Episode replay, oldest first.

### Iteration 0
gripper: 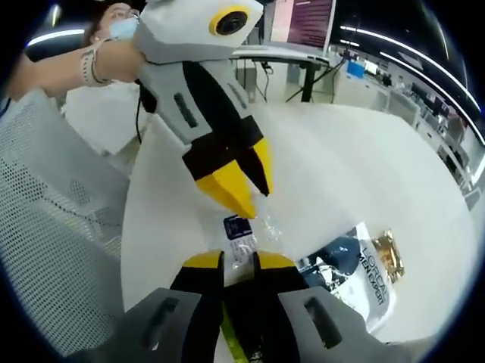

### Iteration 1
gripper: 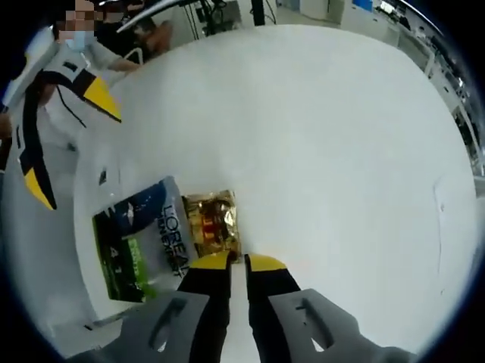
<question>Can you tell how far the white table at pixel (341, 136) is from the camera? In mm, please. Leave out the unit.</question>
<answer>139</answer>
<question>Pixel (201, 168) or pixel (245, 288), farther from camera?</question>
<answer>pixel (201, 168)</answer>
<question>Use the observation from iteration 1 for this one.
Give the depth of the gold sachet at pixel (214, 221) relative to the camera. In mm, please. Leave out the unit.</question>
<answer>130</answer>
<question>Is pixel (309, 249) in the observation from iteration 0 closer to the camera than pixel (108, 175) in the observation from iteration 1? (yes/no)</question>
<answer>Yes.</answer>
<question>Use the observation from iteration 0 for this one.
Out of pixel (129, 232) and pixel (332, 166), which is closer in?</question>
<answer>pixel (129, 232)</answer>
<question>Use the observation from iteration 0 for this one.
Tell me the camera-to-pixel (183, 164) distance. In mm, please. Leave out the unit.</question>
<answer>196</answer>
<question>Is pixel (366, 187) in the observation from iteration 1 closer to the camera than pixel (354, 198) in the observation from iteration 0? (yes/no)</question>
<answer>Yes.</answer>
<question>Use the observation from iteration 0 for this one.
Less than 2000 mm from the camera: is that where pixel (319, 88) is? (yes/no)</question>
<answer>No.</answer>
